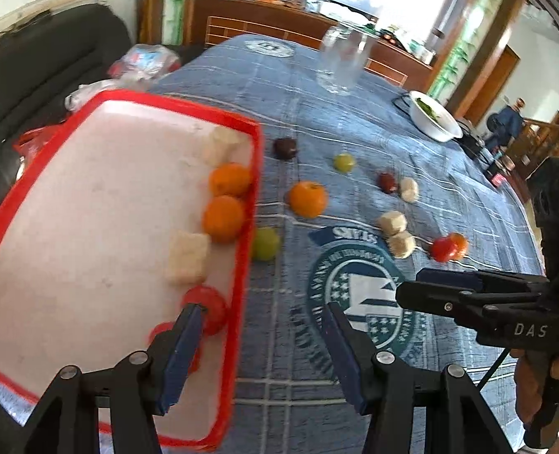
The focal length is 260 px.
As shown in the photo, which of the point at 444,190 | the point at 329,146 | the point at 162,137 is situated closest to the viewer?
the point at 162,137

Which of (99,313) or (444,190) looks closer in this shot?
(99,313)

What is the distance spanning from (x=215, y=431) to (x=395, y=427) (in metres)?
0.11

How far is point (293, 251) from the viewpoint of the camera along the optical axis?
0.22 m

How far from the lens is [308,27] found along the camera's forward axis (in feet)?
2.84

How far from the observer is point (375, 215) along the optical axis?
27.6 centimetres

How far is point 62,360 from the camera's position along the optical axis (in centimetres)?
10.2

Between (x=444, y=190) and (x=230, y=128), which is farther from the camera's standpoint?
(x=444, y=190)

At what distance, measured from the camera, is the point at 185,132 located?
0.26m

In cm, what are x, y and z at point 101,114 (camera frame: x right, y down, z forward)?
(-20.2, -13.6, 22.3)

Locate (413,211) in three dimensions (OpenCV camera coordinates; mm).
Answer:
(176, -23, 302)

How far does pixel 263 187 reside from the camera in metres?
0.25

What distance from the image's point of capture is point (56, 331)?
4.33 inches

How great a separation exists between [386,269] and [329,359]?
0.367ft

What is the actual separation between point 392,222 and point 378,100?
405mm

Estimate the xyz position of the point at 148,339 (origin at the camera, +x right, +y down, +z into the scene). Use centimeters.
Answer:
(-8.3, 7.1, 13.6)

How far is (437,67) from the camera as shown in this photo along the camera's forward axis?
2.906 ft

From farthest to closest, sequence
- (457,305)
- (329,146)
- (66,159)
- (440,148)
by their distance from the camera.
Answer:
(440,148)
(329,146)
(66,159)
(457,305)

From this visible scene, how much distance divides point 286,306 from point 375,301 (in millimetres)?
86

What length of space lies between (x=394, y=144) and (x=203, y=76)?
334 millimetres

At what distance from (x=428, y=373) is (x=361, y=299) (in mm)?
146

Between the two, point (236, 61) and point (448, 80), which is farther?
point (448, 80)

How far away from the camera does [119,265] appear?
0.510 ft
